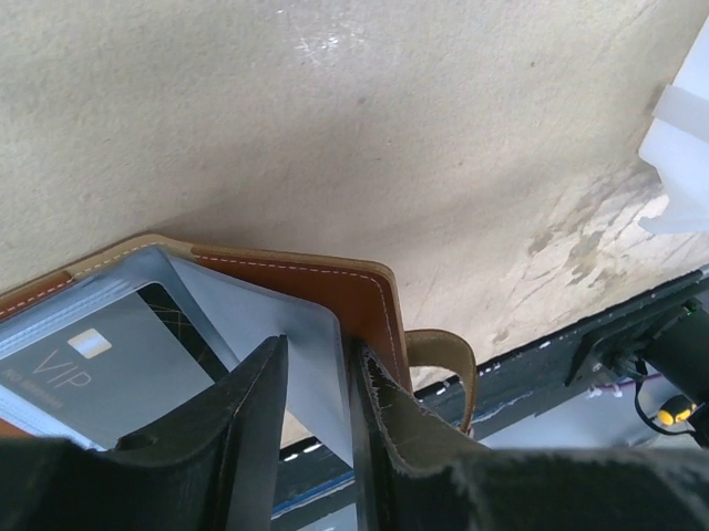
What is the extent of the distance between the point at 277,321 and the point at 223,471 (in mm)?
81

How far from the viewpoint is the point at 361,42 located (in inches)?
5.34

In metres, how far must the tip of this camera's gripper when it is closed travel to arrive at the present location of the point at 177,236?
0.06

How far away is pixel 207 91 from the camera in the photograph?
0.12 meters

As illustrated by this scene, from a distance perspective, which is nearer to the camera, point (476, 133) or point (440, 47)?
point (440, 47)

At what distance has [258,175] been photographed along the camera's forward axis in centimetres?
14.8

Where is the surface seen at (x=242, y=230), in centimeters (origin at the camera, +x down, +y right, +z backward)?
(-1.2, -3.8, -16.0)

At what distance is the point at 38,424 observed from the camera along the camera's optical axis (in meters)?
0.16

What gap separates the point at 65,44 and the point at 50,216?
46 millimetres

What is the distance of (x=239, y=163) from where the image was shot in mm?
143

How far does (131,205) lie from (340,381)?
0.265ft

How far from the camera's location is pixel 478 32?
0.15 metres

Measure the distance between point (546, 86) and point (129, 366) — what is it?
18.3 cm

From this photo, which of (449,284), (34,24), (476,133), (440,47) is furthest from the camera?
(449,284)

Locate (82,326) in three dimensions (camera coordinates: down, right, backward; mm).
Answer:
(19, -84, -143)

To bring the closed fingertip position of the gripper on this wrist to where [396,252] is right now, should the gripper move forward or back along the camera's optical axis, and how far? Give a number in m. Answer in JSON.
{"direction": "forward", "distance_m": 0.057}

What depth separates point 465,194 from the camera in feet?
0.66

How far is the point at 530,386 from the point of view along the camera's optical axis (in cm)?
38.5

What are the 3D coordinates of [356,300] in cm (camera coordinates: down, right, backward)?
(1.0, 0.0, -13.0)

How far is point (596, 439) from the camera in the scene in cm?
63.7

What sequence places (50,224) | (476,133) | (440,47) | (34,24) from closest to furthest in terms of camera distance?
1. (34,24)
2. (50,224)
3. (440,47)
4. (476,133)

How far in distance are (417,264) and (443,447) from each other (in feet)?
0.49

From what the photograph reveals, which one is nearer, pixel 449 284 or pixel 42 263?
pixel 42 263

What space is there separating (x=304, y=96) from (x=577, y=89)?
117 millimetres

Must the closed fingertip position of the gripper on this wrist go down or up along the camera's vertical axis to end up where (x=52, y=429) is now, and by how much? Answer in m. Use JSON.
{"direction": "down", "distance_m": 0.033}

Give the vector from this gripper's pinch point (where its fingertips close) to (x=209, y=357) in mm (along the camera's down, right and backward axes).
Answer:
(9, -43, -30)

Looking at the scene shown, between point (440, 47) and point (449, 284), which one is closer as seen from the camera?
point (440, 47)
